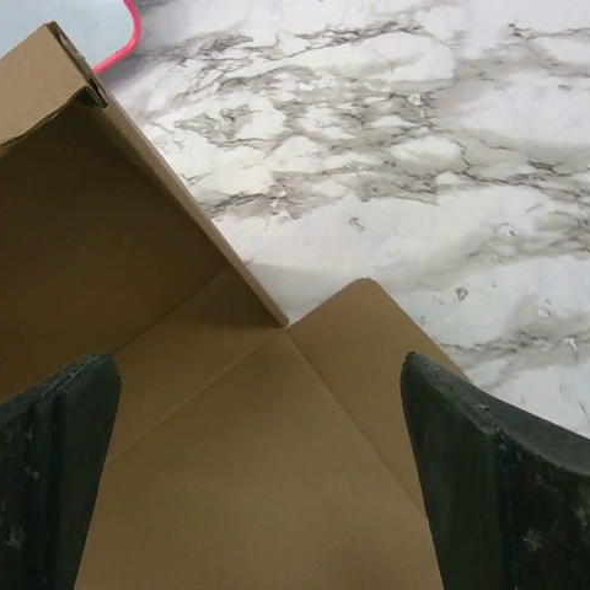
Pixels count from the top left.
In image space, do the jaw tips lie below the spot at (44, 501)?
no
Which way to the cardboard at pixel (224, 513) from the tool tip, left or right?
left
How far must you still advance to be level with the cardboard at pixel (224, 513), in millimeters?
approximately 11 millimeters
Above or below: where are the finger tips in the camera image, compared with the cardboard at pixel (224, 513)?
above
